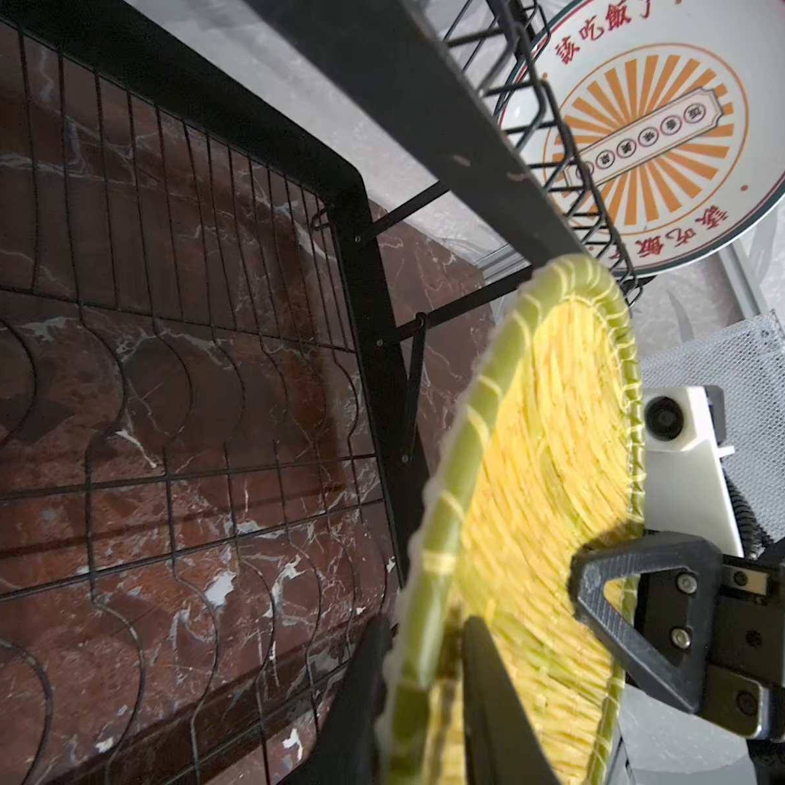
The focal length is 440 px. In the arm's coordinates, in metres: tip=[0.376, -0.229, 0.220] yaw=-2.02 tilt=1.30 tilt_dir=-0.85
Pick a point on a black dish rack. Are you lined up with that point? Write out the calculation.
Black dish rack: at (185, 451)
Where the gripper would land if lowered straight down: (53, 686)
Gap right in the picture ≈ 0.019 m
Gap up in the picture ≈ 0.116 m
Picture right, in the arm's axes = (cos(yaw), sin(yaw)) = (cos(-2.02), sin(-2.02)) = (-0.434, -0.901)
Picture up, in the arm's axes = (-sin(yaw), cos(yaw)) = (0.901, -0.434)
Move = gap right × picture right + gap up × picture up = 0.019 × (-0.434, -0.901) + 0.116 × (0.901, -0.434) = (0.096, -0.067) m
Target = tip + move = (0.376, -0.229) + (0.096, -0.067) = (0.472, -0.296) m
Distance to move = √(0.096² + (-0.067)²) = 0.117 m
Lined up (within 0.02 m)? 0.117 ≥ 0.02, so no
